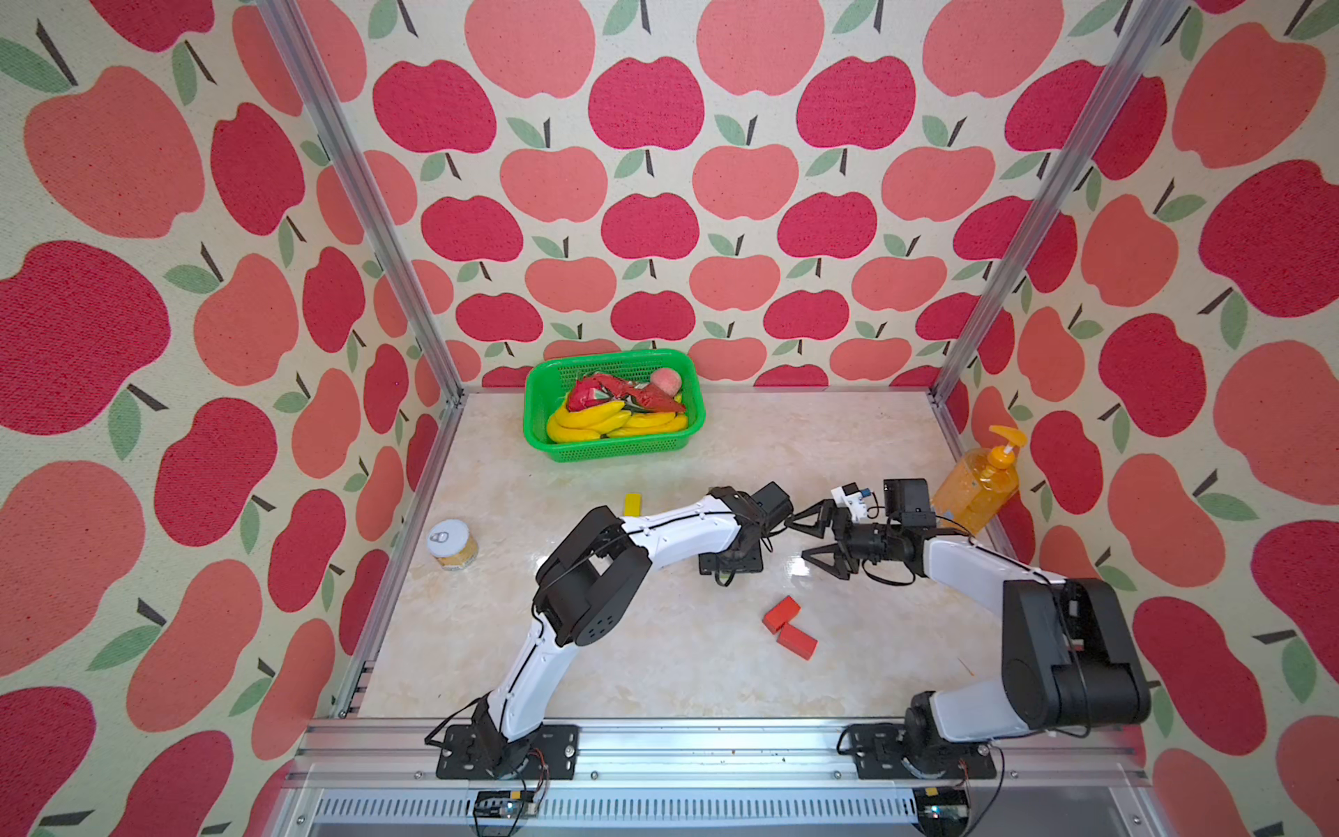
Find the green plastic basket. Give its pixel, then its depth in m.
(550, 377), 1.153 m
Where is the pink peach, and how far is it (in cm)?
(669, 379), 115.6 cm
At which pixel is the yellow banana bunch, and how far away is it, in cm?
(598, 421), 106.4 cm
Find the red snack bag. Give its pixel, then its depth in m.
(601, 389), 1.101 m
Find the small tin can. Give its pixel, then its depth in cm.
(450, 541), 91.8 cm
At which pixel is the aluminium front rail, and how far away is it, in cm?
(1065, 789), 77.7 cm
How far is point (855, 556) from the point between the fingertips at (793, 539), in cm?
11.0
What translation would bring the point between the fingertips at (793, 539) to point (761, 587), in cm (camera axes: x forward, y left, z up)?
3.7, 4.9, -9.4
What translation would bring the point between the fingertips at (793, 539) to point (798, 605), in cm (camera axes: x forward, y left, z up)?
0.2, -0.9, -11.5
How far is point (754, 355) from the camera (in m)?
1.211
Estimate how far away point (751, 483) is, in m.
1.072
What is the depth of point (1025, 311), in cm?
98.3
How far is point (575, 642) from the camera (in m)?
0.537
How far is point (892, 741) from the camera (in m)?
0.760
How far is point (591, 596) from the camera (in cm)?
53.5
